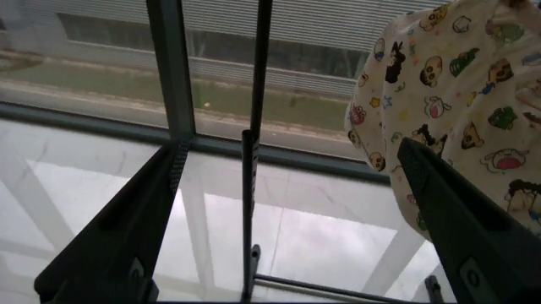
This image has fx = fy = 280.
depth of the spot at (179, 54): 1.28 metres
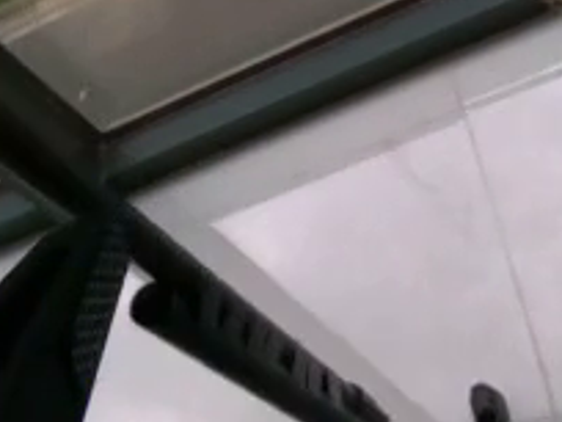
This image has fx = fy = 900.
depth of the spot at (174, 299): 0.44 metres
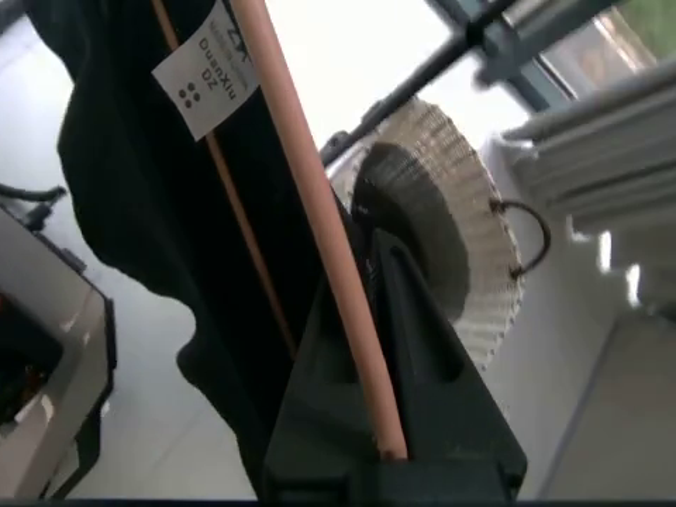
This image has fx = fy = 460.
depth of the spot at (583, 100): 1.15 metres
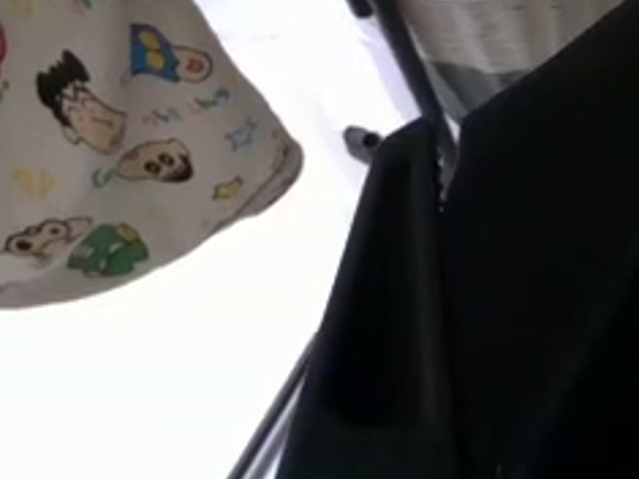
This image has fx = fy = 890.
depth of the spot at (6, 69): 0.45 metres
